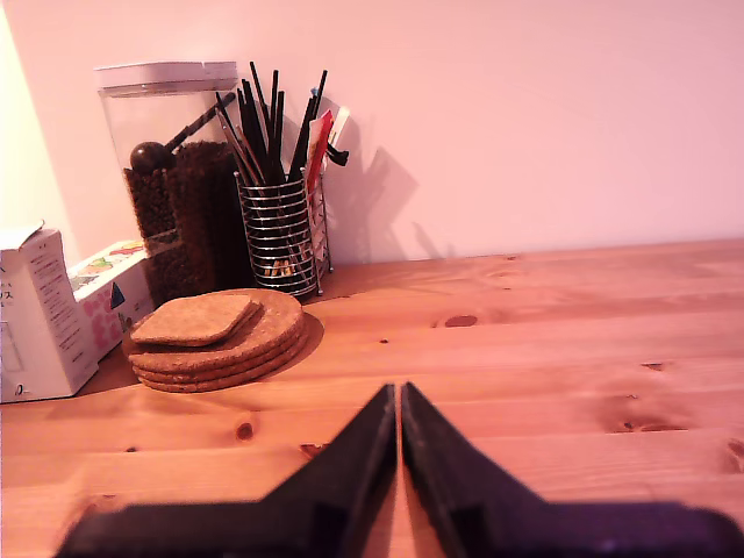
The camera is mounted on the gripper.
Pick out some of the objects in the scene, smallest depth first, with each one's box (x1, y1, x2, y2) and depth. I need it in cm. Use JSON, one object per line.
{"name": "white cardboard box", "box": [0, 222, 98, 402], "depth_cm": 44.3}
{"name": "round cork trivet", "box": [138, 331, 309, 393], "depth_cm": 44.7}
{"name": "round cork trivet", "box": [133, 328, 305, 384], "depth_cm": 44.9}
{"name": "round cork trivet", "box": [129, 289, 303, 373], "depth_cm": 49.5}
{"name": "red packet", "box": [306, 110, 334, 195], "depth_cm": 52.5}
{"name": "white cardboard box", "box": [69, 241, 153, 360], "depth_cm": 52.6}
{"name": "metal wire utensil holder", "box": [235, 173, 332, 296], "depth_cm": 56.3}

